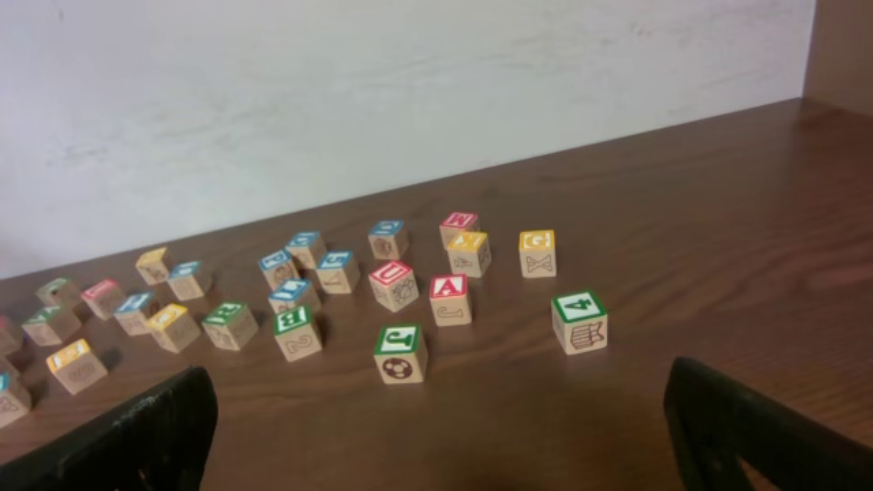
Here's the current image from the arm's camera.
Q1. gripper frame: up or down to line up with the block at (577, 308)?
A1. down

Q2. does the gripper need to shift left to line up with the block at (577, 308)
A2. no

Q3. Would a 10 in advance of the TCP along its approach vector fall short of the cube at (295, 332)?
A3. no

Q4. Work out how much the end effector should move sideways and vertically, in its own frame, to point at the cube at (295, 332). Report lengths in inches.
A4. left 4.4 in, down 5.5 in

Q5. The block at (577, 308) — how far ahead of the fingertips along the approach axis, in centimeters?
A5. around 18.9 cm

